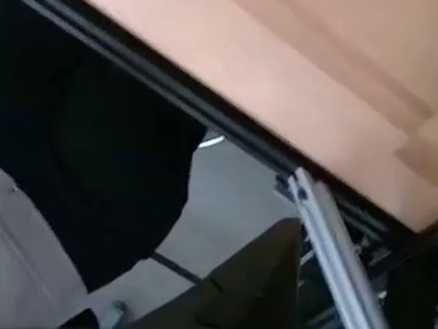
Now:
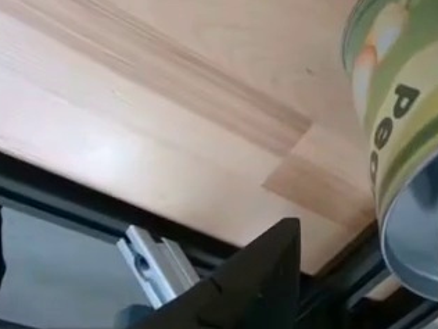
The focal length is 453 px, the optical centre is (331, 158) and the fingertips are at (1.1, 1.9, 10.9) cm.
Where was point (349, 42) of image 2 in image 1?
out of view
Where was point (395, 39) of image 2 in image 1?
out of view
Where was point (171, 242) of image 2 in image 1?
[324, 184]
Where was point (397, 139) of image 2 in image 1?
out of view
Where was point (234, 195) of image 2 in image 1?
[372, 157]
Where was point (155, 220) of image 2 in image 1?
[315, 167]
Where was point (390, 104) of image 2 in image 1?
out of view
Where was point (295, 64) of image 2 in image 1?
[430, 72]
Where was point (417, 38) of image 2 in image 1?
out of view
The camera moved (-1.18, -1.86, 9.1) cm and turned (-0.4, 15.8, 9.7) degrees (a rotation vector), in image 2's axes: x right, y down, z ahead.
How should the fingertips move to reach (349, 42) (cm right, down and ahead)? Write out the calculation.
In image 1: out of view, so can't triangulate
Estimated depth: about 16.8 cm
Right of the camera = (x - centre x) * depth / focal length = (349 - 331) * 16.8 / 453 = 0.7 cm
Down from the camera = (y - centre y) * depth / focal length = (42 - 158) * 16.8 / 453 = -4.3 cm
Offset = (right, down, depth) - fingertips = (0.7, -4.3, 16.8) - (1.1, 1.9, 10.9) = (-0.4, -6.2, 5.9) cm
If I closed now, would that point be between the fingertips? no
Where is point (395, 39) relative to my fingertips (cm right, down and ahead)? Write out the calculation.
In image 1: out of view, so can't triangulate
Estimated depth: about 13.5 cm
Right of the camera = (x - centre x) * depth / focal length = (395 - 331) * 13.5 / 453 = 1.9 cm
Down from the camera = (y - centre y) * depth / focal length = (39 - 158) * 13.5 / 453 = -3.5 cm
Offset = (right, down, depth) - fingertips = (1.9, -3.5, 13.5) - (1.1, 1.9, 10.9) = (0.8, -5.4, 2.6) cm
If I closed now, would that point be between the fingertips? no
